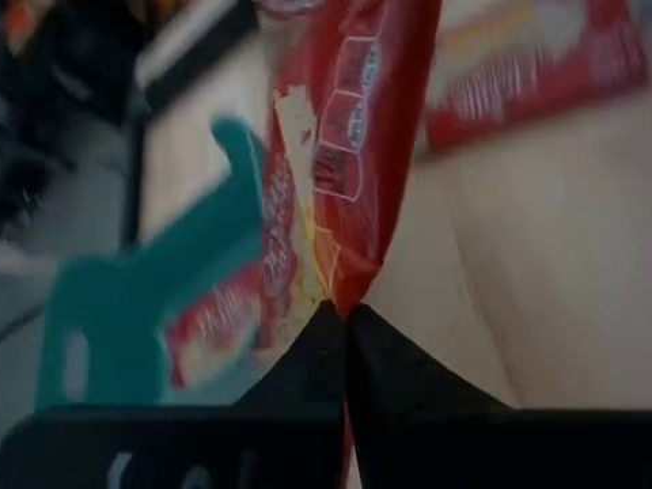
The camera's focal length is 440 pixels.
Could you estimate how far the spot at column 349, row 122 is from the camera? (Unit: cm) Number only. 10.5
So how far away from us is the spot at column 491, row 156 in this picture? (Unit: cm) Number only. 30.2
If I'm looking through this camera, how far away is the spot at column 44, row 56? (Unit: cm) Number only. 251.7
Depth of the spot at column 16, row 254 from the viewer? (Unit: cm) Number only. 336.4
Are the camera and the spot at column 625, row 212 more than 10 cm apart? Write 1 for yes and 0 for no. 1
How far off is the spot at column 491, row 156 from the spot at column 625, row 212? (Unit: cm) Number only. 8.8
